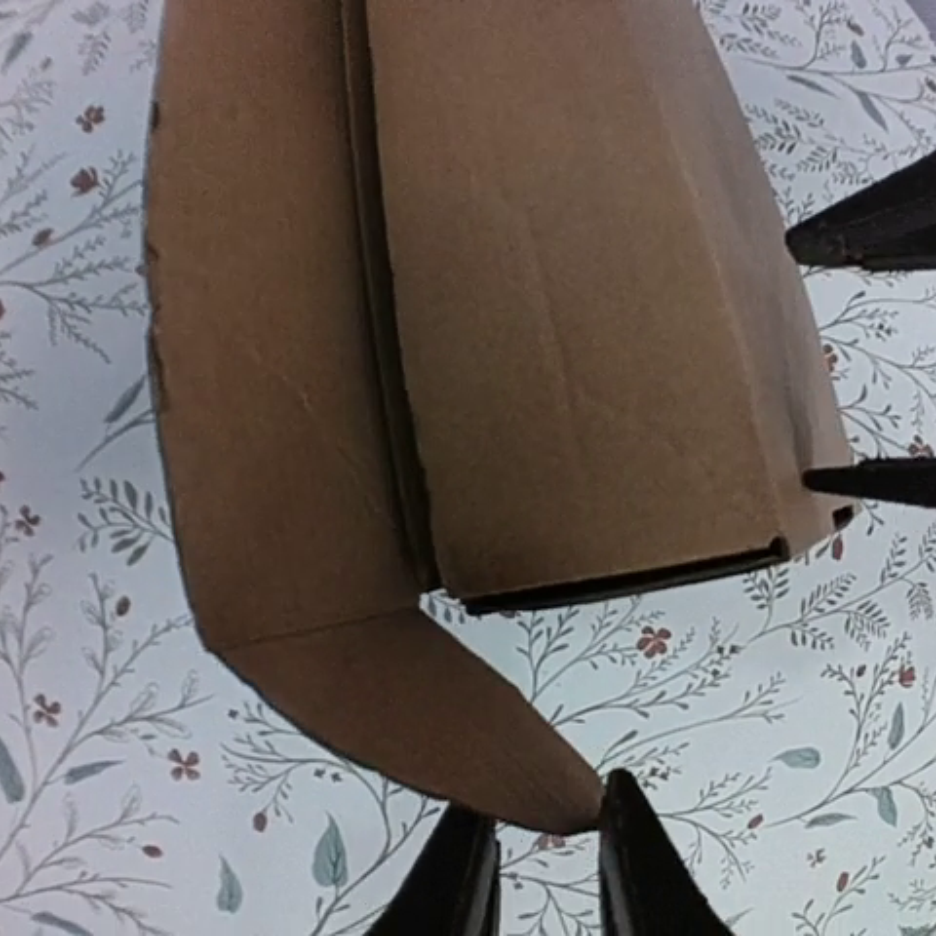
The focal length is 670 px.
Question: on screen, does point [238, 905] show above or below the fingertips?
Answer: below

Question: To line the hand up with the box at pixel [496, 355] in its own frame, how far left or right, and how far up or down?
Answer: left: 1.0 centimeters and up: 5.5 centimeters

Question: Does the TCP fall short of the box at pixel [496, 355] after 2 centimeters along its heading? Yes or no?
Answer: yes

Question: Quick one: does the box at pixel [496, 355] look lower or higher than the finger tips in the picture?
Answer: higher

